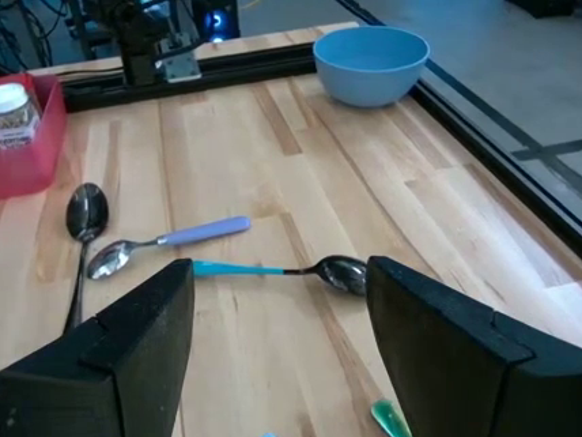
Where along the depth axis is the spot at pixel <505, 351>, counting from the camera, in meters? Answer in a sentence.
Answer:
The spot at pixel <505, 351> appears at a camera distance of 0.068 m.
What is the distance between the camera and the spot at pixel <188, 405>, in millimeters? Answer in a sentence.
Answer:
The spot at pixel <188, 405> has a depth from the camera of 313 mm.
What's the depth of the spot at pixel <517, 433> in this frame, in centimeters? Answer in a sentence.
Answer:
From where the picture was taken, the spot at pixel <517, 433> is about 6.5 cm away.
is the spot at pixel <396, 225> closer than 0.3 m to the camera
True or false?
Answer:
false
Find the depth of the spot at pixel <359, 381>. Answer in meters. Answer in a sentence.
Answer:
The spot at pixel <359, 381> sits 0.328 m from the camera.
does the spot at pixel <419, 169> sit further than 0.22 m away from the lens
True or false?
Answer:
true
